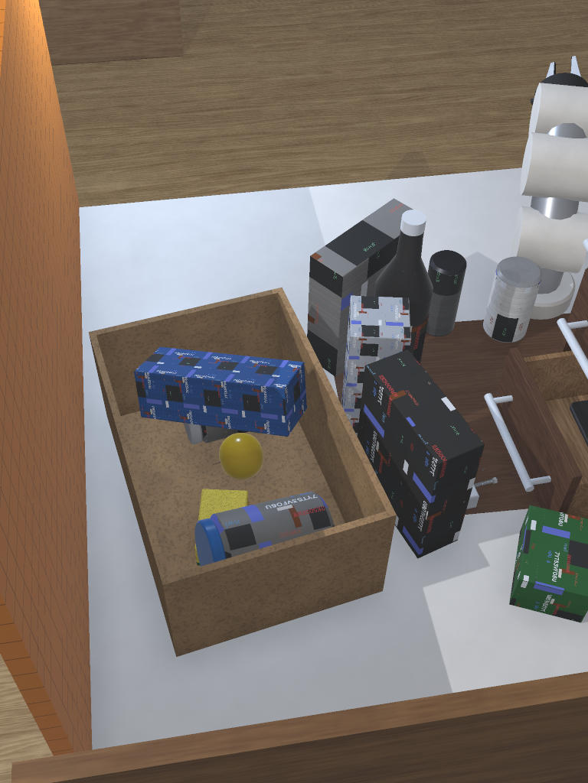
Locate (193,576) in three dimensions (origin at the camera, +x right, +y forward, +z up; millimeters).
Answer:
(-104, 952, -191)

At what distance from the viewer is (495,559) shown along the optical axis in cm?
116.3

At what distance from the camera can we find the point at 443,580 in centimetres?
114.3

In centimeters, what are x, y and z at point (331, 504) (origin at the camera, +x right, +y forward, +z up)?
(5.0, 121.0, -14.8)

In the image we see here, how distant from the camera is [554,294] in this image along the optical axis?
143.0cm

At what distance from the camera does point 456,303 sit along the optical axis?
1370mm

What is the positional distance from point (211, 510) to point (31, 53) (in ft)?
2.060

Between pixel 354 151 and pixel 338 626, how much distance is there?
2254 millimetres

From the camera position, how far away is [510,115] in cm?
322.7

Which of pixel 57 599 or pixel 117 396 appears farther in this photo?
pixel 117 396

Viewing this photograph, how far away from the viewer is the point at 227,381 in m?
1.097

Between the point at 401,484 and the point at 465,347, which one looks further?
the point at 465,347

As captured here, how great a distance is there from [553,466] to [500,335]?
1.008ft

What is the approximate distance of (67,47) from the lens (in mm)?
3348

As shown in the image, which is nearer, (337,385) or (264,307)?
(264,307)

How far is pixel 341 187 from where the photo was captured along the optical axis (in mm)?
1653

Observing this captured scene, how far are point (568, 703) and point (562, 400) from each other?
2.087 ft

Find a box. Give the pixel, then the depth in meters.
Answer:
(418, 450), 1.046 meters
